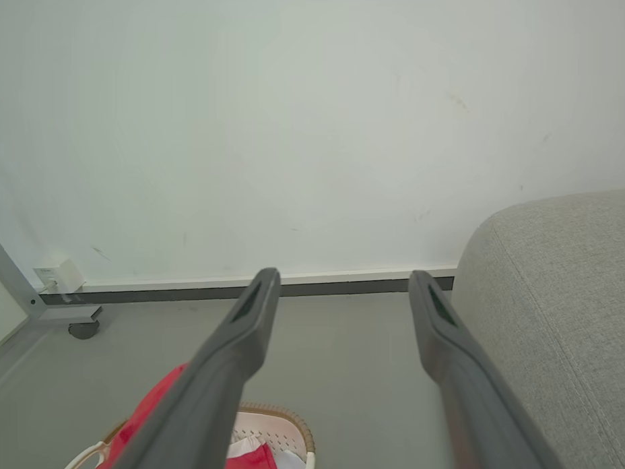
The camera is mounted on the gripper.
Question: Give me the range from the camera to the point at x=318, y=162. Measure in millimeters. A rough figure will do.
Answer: The camera is 673 mm from the point at x=318, y=162.

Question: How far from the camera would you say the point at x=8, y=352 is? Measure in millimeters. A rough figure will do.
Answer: 824 mm.

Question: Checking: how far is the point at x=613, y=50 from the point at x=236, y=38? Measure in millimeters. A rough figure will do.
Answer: Somewhere around 622 mm.

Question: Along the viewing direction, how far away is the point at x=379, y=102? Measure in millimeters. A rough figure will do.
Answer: Roughly 596 mm.

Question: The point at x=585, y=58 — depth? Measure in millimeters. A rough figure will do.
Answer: I'd estimate 491 mm.

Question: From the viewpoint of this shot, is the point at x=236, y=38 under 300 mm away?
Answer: Nope.

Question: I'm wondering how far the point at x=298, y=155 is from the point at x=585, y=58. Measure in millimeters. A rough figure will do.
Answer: Approximately 519 mm.

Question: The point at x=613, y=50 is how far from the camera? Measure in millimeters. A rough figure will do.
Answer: Estimated at 477 mm.

